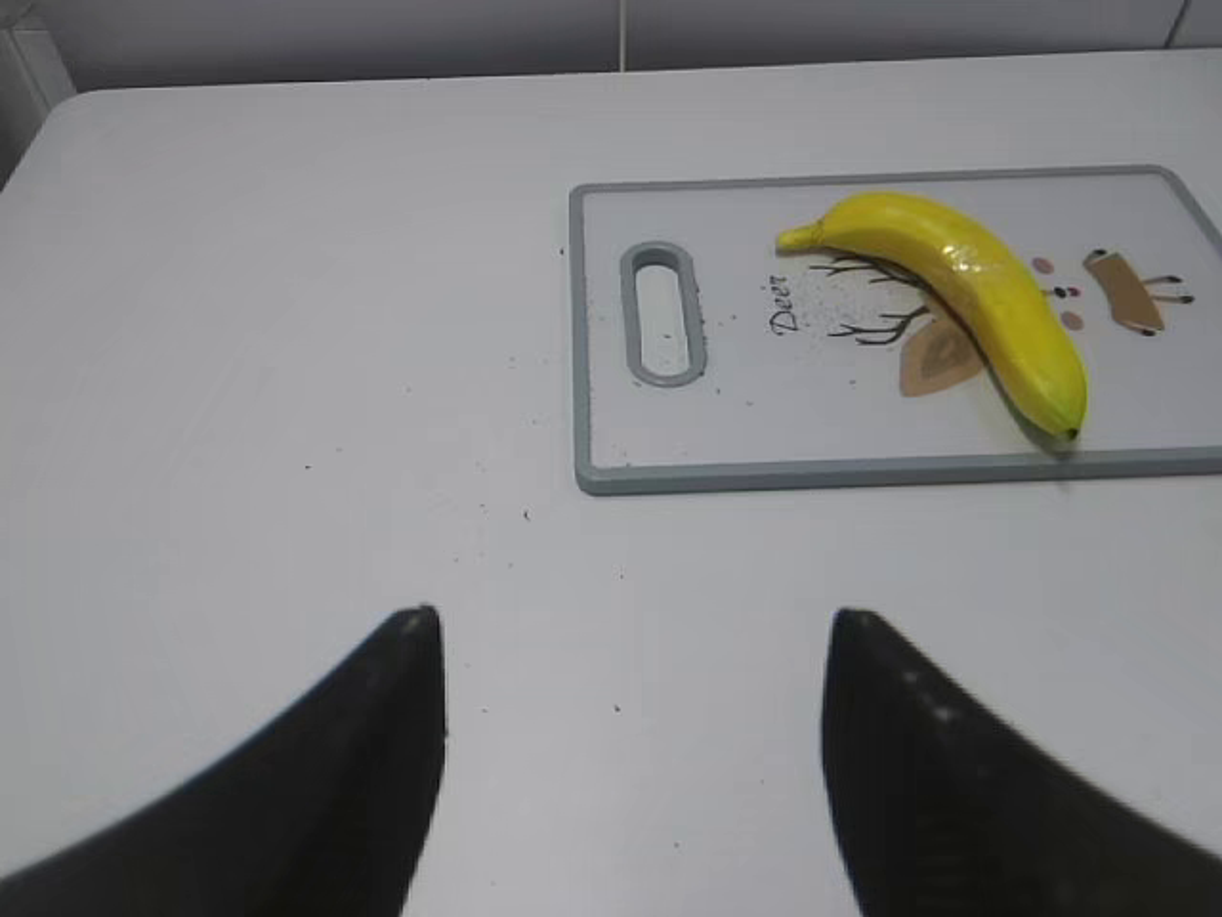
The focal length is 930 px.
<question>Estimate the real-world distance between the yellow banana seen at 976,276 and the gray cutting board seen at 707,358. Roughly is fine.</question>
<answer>138 millimetres</answer>
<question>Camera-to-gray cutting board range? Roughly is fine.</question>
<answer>472 millimetres</answer>
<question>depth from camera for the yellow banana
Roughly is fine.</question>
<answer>464 millimetres</answer>
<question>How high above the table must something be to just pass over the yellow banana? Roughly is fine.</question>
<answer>39 millimetres</answer>
